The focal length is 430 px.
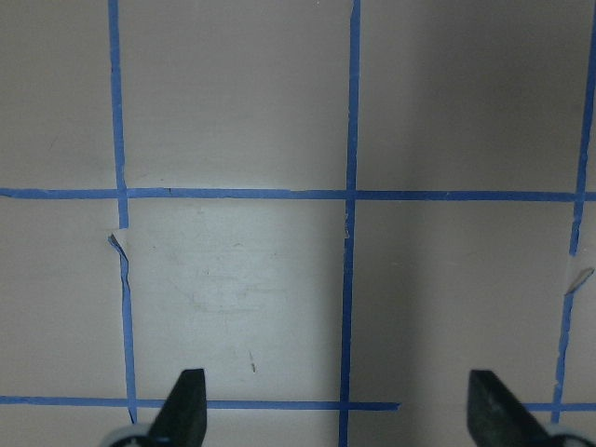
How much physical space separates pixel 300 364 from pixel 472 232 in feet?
0.779

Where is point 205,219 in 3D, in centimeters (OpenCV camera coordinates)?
(-10.1, -0.6, 46.0)

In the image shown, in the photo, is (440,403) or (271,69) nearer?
(271,69)

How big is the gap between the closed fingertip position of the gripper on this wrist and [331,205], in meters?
0.308

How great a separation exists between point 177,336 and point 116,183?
179 mm

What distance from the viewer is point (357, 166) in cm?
45.1

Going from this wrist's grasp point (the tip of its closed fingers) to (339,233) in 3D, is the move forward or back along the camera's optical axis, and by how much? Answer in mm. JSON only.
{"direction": "forward", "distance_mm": 302}

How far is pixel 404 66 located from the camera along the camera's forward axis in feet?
1.431

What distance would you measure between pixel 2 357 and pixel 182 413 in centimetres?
48.5

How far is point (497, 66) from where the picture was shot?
436 mm

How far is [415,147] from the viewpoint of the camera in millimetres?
448

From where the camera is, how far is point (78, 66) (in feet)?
1.436

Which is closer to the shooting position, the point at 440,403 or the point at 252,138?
the point at 252,138

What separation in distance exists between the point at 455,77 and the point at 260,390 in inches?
15.62

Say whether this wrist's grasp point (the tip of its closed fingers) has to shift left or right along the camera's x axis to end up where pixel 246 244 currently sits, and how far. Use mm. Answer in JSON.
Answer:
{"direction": "left", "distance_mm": 71}

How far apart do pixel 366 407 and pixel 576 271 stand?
0.275 metres

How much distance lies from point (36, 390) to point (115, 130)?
0.309 m

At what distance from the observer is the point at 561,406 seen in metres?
0.490

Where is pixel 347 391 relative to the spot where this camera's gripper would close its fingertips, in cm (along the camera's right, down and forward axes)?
(4.1, 13.1, 32.8)

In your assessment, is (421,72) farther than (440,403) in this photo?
No

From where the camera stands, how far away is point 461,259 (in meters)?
0.465

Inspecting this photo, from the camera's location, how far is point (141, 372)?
0.486 m

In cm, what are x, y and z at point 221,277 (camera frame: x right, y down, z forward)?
(-8.6, 5.6, 47.0)

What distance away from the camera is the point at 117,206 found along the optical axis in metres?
0.459

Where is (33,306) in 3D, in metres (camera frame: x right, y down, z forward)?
(-0.294, 0.090, 0.476)
